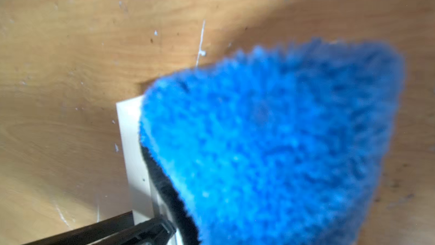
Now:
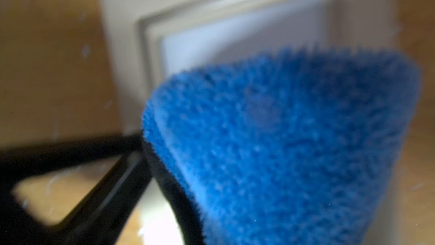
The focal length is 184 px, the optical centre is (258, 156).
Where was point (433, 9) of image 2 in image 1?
[411, 136]
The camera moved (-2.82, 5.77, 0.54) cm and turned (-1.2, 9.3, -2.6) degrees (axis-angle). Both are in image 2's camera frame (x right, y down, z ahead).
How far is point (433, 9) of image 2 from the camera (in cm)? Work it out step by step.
Match in image 1: (411, 136)
Lens distortion: small, but non-square pixels can throw off triangulation
Estimated depth ≈ 8.7 cm
